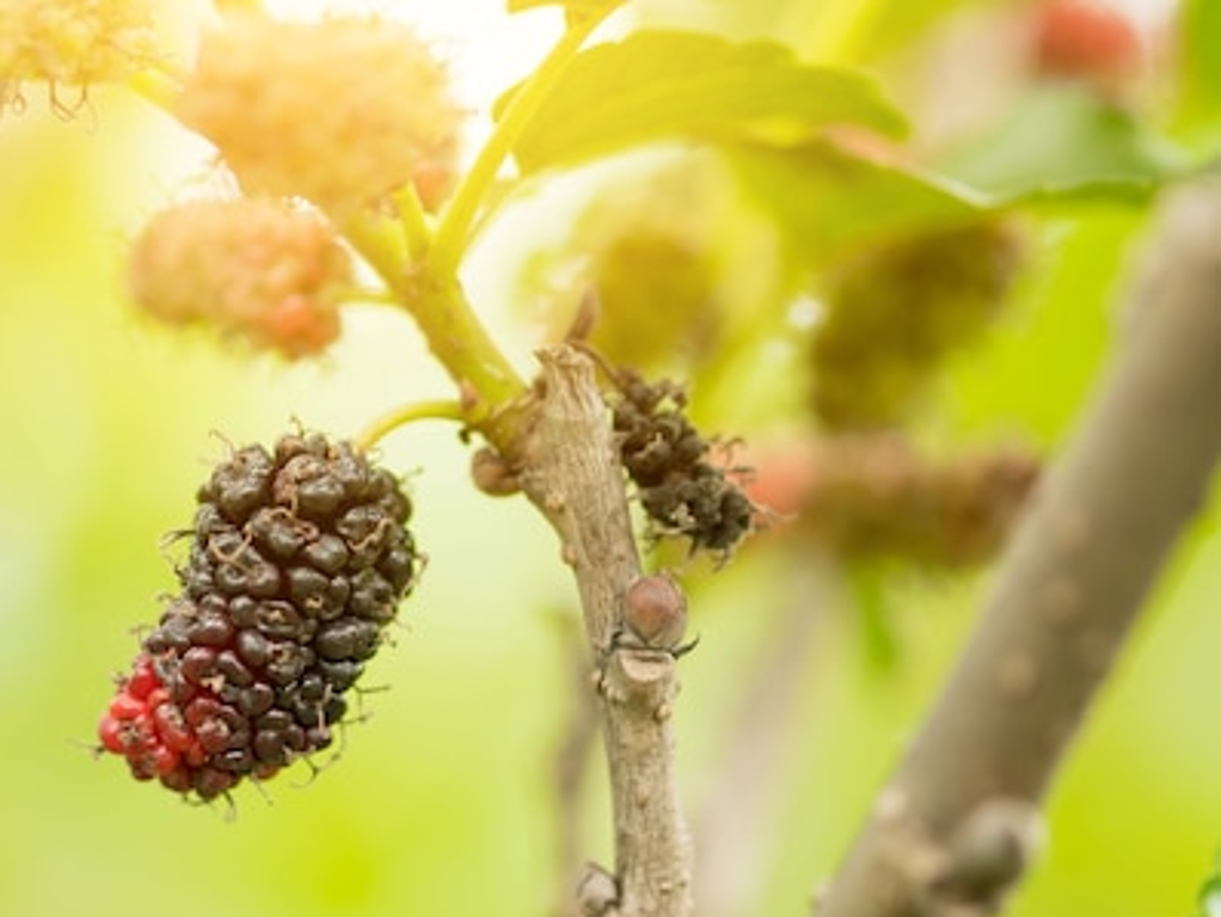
In this picture, how far from the camera is the blurred green leaf at (x=694, y=99)? In cm, please.
23.4 centimetres
In this picture, how far from the camera is the thin twig at (x=636, y=765)? In cm, please.
20.7 centimetres
In this picture, how far from the camera is the ripe dark mulberry? In cm, please.
21.5 centimetres
In this picture, how far from the camera is the surface at (x=912, y=363)? In cm, please.
31.0 centimetres
In this picture, how far from the camera is the surface at (x=216, y=575)? In cm, please.
21.7 centimetres
In this picture, how far from the camera is the surface at (x=651, y=65)? In cm, please.
22.7 centimetres
What's the camera's distance to the surface at (x=842, y=93)? In cm, please.
23.9 centimetres
